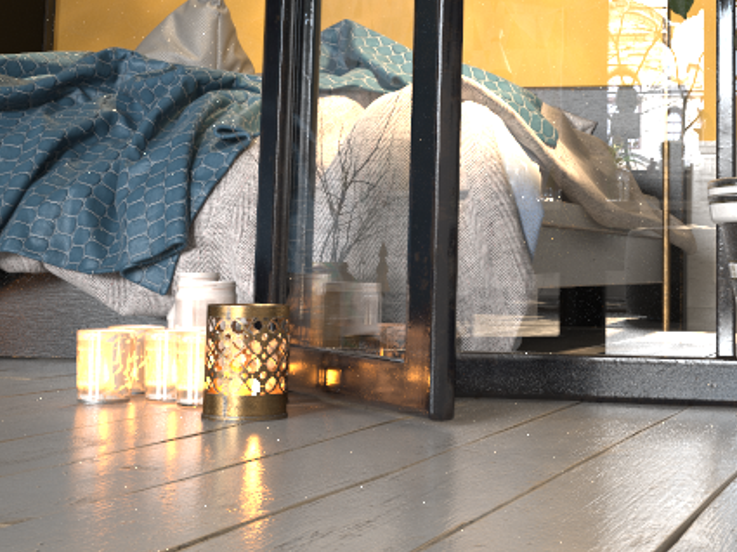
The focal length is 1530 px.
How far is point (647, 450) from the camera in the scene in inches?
65.0

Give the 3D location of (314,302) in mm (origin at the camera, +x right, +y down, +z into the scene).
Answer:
(-75, 36, 2250)

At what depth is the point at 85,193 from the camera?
3.00 meters

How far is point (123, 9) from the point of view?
18.2ft

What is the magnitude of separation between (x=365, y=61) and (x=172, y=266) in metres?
0.89

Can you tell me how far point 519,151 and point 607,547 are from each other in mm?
1258

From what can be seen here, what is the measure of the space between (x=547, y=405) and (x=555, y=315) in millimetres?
153

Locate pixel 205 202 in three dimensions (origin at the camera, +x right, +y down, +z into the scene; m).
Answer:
(-0.30, -0.14, 2.88)

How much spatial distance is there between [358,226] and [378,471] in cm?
66

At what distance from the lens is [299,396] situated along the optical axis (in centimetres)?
235

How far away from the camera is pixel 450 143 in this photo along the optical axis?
6.13 ft

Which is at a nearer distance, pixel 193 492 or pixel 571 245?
pixel 193 492

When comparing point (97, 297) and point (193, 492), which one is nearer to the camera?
point (193, 492)

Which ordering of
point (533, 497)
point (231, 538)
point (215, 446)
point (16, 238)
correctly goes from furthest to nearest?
point (16, 238) > point (215, 446) > point (533, 497) > point (231, 538)

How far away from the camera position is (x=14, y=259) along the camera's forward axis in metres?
3.03

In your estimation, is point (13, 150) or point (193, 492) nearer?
point (193, 492)

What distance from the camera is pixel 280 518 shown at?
1231mm

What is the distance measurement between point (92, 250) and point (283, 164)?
684 mm

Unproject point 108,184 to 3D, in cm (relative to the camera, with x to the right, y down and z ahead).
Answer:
(-49, -18, 302)

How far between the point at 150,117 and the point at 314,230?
89 cm

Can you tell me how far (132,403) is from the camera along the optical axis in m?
2.21

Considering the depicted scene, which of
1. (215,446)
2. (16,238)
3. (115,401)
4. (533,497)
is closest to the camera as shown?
(533,497)

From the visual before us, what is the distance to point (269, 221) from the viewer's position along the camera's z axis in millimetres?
2396
